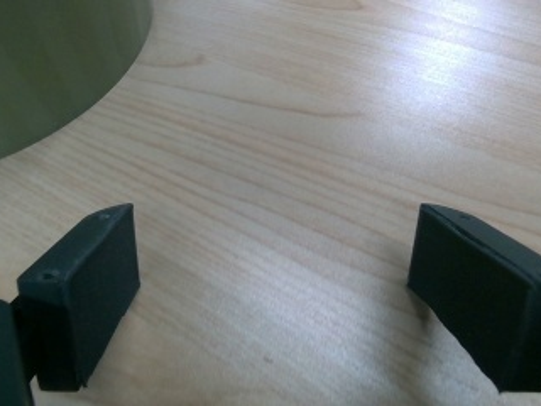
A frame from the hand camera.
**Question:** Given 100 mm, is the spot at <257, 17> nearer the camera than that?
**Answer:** No

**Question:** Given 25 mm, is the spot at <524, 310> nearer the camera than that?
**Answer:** No

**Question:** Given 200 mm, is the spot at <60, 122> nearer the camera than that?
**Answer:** Yes

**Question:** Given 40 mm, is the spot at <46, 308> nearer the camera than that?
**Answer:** No

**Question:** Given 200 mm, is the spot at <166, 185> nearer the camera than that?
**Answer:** Yes

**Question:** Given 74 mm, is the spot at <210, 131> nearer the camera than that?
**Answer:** No

